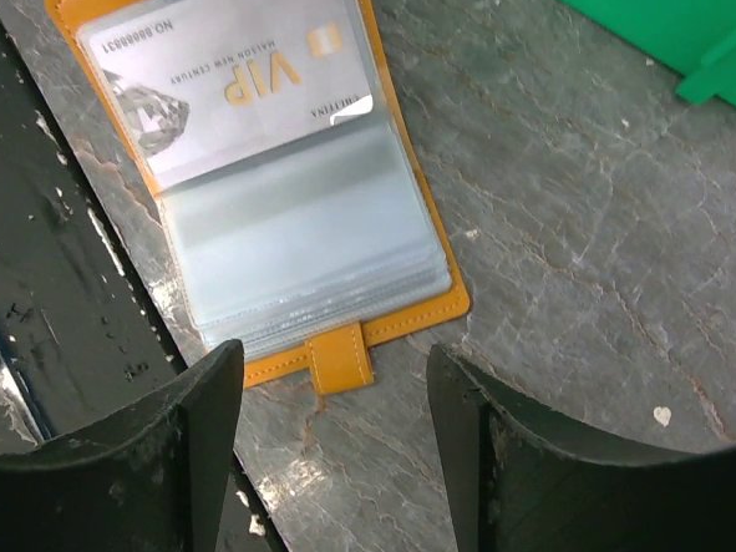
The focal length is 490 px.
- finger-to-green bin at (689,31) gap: 163 mm
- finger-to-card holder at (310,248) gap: 50 mm
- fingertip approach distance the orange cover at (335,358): 17 mm
